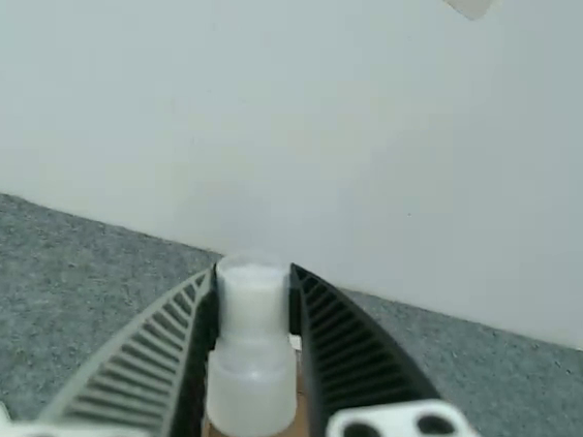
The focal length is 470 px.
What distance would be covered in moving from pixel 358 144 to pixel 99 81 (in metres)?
0.272

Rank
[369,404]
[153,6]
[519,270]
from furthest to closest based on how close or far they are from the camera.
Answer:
[519,270] → [153,6] → [369,404]

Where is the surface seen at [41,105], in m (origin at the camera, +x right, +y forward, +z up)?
(-0.249, 0.463, 0.112)

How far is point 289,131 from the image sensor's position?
0.500 meters

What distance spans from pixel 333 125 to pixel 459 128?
0.138m

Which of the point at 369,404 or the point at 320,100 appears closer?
the point at 369,404

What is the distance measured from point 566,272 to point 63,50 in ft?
2.154

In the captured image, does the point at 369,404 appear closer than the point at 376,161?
Yes

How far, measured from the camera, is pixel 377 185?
54.3 centimetres

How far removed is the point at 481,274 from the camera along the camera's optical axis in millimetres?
627

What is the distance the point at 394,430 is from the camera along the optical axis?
0.074 m

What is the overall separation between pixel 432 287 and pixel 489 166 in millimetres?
187

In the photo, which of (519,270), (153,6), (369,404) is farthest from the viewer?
(519,270)

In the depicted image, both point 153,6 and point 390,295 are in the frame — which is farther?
point 390,295

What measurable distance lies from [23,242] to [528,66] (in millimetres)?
544

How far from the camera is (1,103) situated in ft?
1.506

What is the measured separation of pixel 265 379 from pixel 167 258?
1.469 ft

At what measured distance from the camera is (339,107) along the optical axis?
488 millimetres

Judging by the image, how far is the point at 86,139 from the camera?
0.488 m

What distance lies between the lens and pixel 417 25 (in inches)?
17.65

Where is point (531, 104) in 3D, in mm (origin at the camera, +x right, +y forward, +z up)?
(253, 496, 120)

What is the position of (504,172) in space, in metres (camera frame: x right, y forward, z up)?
(0.246, 0.541, 0.054)

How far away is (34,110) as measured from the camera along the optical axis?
0.465m
